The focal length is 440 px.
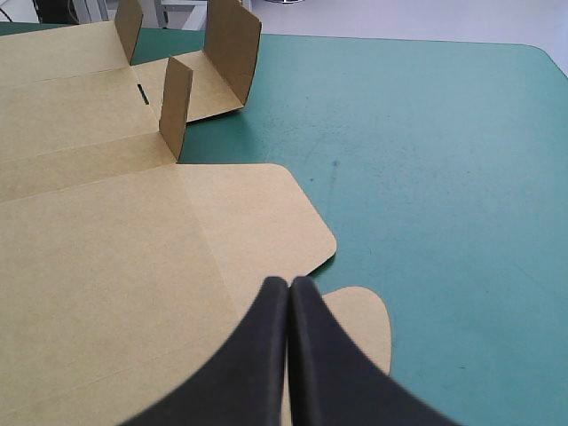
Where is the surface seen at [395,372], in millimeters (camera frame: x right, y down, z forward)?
(71, 114, 279)

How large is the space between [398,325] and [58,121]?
42.8 cm

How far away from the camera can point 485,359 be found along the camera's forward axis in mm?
287

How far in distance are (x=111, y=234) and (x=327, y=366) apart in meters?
0.325

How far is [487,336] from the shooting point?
300mm

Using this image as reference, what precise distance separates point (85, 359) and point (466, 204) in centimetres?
33.2

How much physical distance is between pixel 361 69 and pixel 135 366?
0.496 metres

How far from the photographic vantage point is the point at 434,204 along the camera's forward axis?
0.403 metres

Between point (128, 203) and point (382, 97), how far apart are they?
1.121 ft

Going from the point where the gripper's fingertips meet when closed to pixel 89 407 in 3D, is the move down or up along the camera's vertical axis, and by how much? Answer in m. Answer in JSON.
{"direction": "down", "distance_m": 0.092}

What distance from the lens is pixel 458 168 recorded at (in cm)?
44.8

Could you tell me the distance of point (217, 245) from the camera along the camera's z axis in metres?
0.362

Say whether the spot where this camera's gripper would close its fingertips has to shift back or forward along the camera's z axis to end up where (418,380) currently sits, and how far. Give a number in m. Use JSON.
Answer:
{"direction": "forward", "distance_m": 0.153}

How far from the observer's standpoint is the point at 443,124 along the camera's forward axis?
1.686ft

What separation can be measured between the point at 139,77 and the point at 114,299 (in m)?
0.355

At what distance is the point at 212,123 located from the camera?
0.511m

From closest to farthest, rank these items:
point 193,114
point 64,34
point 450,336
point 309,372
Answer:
point 309,372, point 450,336, point 193,114, point 64,34

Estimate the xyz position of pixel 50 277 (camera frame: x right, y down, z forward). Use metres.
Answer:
(-0.173, 0.063, 0.329)

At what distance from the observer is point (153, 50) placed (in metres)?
0.668

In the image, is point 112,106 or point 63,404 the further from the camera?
point 112,106

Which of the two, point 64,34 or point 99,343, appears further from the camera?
point 64,34

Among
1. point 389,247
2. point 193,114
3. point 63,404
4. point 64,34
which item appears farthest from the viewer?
point 64,34

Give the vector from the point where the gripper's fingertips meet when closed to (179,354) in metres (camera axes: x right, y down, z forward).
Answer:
(-0.067, 0.072, 0.160)

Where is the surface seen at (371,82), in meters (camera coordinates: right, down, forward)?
(0.121, -0.150, 0.598)

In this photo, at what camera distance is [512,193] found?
41.8cm

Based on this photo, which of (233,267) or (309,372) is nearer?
(309,372)

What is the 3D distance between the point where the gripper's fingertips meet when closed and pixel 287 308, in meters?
0.023
